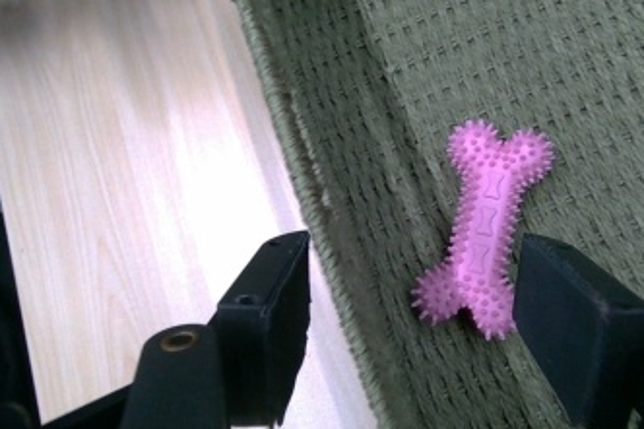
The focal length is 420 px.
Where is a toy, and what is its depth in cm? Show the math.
Position in the image: (485, 231)
Edges: (465, 307), (503, 141)
Size in pixels = sqrt((503 - 465)^2 + (307 - 141)^2) = 170 px
Actual size: about 9.4 cm
Depth = focal length * actual size / size in pixels = 420 * 9.4 / 170 = 23.2 cm
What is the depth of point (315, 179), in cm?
15.4
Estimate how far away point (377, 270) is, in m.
0.26
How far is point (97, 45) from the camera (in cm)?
33.4
